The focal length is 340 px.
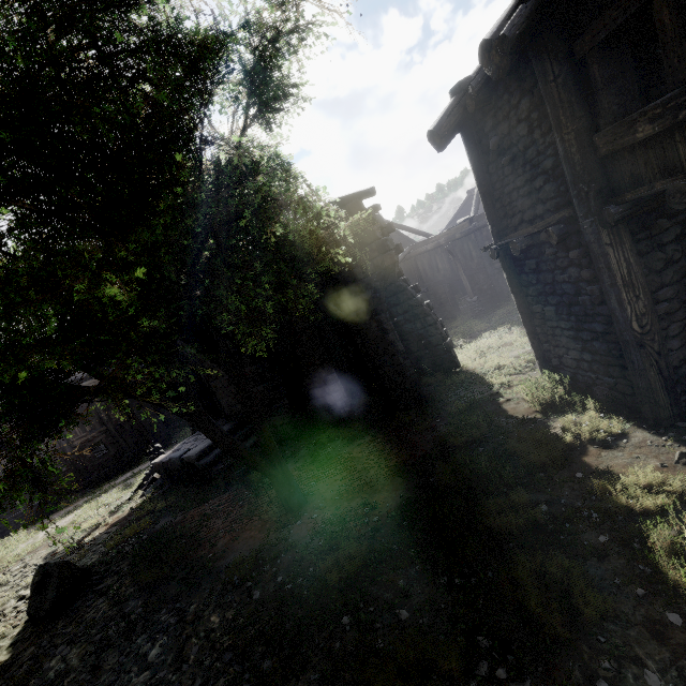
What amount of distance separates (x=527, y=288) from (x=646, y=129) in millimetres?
3816

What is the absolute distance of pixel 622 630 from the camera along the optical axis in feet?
10.8

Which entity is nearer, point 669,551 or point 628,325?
point 669,551

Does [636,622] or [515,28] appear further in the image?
[515,28]

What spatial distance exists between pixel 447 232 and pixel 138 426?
20.5m

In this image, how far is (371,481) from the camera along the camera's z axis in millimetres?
7594

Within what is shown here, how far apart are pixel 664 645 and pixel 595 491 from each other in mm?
2130

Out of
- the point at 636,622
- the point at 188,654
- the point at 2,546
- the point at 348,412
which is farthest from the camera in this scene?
the point at 2,546

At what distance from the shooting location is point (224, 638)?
198 inches

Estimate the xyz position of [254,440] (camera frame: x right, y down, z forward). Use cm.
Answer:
(-326, 357, 1264)

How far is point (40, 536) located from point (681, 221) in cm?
2088

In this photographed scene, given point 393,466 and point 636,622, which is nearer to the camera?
point 636,622

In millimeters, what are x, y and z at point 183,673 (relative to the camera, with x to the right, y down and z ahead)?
(-2197, 4564, 4734)

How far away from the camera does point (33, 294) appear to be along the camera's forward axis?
3787 millimetres

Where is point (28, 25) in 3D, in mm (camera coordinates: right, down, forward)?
(-3151, -3183, 3436)

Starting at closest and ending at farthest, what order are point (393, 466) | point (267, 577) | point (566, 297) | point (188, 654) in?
1. point (188, 654)
2. point (267, 577)
3. point (566, 297)
4. point (393, 466)

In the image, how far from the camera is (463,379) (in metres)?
11.9

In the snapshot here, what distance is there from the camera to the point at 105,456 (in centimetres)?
2180

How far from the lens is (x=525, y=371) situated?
1065cm

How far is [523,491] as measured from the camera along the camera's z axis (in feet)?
17.2

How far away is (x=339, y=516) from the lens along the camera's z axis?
21.4 feet

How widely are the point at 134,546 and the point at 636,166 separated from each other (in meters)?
12.9

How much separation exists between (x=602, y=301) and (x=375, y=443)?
6171 millimetres
